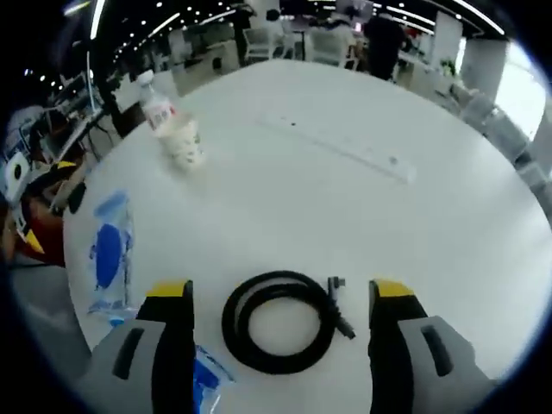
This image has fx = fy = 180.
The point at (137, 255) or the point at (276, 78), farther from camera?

The point at (276, 78).

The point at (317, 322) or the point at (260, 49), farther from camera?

The point at (260, 49).

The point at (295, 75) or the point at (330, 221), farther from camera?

The point at (295, 75).

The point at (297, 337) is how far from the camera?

14.0 centimetres.

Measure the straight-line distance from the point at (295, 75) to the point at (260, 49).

225.2 centimetres.

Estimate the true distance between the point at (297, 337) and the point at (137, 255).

23.2 centimetres.

